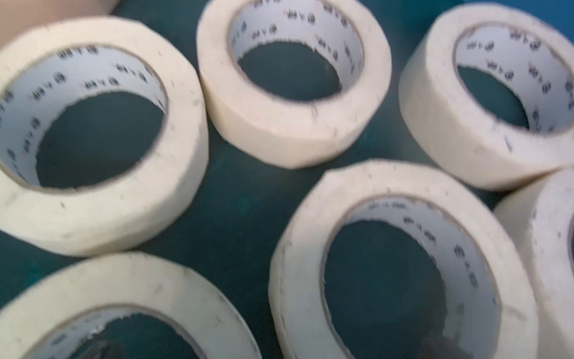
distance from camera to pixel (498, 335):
15cm.
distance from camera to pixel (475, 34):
23cm.
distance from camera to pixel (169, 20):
24cm.
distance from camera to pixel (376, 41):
20cm.
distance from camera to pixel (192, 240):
18cm.
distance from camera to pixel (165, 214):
15cm.
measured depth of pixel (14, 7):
17cm.
